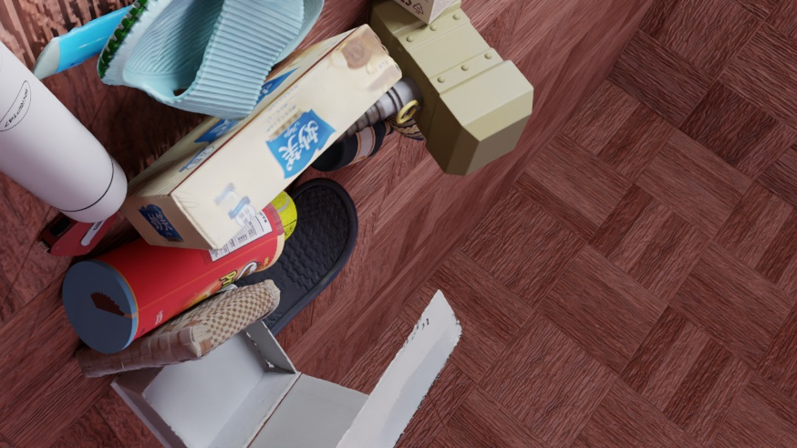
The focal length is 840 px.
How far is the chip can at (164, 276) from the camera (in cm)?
77.8
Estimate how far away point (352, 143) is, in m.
0.981
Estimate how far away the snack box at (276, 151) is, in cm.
66.7
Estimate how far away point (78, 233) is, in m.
0.641
